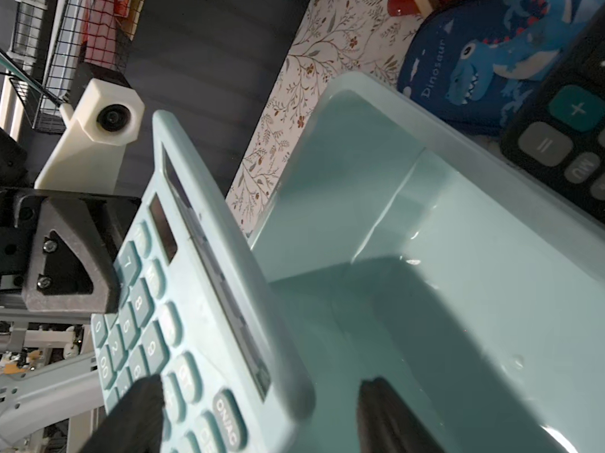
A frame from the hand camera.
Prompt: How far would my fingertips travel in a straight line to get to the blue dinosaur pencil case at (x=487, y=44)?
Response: 29.5cm

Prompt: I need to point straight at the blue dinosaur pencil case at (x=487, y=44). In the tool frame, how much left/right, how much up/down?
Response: 16.6cm to the right; 4.3cm up

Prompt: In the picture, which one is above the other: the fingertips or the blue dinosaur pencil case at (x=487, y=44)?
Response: the blue dinosaur pencil case at (x=487, y=44)

